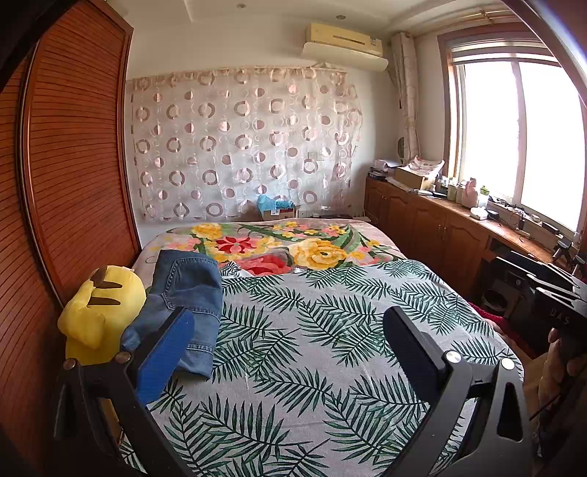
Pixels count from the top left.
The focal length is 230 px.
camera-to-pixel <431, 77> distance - 1304 mm
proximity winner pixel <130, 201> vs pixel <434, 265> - pixel <130, 201>
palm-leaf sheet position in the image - <312, 330>
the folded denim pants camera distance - 359 mm
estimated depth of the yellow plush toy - 397 mm
